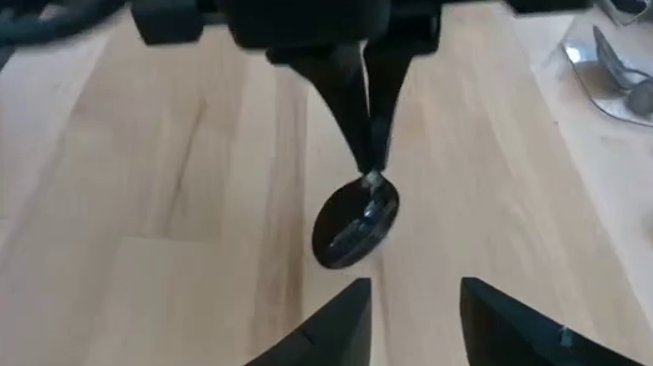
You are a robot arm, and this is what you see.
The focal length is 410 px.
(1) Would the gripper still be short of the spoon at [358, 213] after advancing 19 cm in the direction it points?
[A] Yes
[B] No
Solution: B
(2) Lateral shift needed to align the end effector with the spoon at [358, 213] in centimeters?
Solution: left: 1.9 cm
